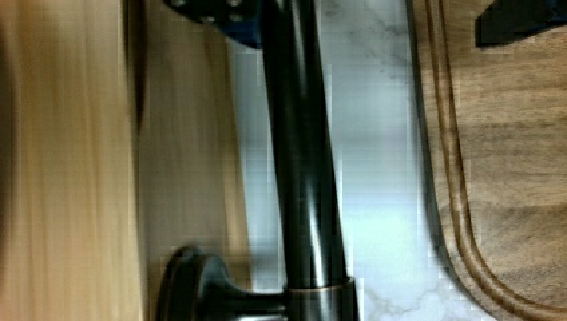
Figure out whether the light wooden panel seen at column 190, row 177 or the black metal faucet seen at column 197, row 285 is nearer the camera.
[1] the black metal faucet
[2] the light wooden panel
1
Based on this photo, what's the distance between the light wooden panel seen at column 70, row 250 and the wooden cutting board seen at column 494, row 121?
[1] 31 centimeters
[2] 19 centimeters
2
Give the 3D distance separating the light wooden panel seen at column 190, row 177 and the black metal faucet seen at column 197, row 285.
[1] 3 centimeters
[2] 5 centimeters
2
